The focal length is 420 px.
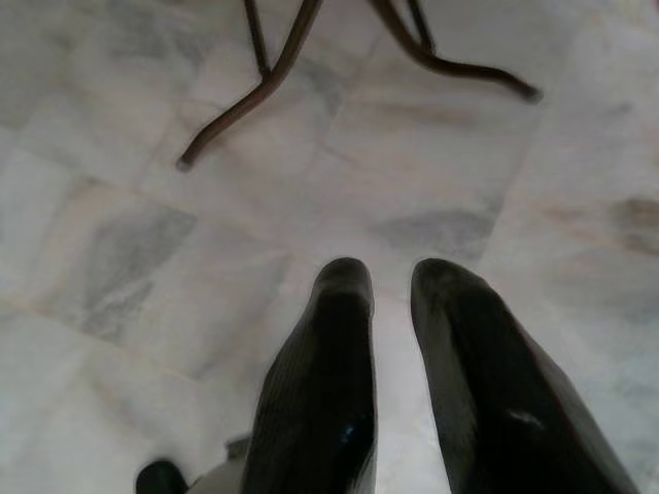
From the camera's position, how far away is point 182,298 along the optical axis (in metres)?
0.701

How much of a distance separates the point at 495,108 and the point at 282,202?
1.447 feet

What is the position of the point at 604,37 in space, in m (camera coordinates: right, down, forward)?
(0.538, -0.406, 0.812)

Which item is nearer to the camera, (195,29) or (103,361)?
(103,361)

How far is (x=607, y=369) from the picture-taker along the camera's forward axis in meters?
0.626

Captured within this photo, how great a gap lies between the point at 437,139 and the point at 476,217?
0.169 metres

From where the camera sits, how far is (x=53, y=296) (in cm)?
73.1

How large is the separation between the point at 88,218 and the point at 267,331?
418mm

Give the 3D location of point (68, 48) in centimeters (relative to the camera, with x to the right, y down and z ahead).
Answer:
(-55.7, -41.3, 87.3)

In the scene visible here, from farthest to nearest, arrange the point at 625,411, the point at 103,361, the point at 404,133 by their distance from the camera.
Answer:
the point at 404,133, the point at 103,361, the point at 625,411

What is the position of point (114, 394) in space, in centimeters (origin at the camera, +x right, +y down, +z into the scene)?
(-35.1, 24.5, 66.8)

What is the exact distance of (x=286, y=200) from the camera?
29.03 inches

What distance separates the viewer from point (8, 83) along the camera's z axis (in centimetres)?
86.8

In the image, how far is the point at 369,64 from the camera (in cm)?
81.2

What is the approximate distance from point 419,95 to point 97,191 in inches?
25.58

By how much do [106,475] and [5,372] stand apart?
0.256m

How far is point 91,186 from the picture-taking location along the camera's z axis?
803mm

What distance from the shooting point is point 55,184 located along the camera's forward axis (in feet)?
2.677

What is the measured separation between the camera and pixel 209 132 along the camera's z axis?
692 millimetres

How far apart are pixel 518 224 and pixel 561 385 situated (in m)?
0.692

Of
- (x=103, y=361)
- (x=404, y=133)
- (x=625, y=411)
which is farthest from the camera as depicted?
(x=404, y=133)

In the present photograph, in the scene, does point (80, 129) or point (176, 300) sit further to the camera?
point (80, 129)

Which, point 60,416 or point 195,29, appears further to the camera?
point 195,29
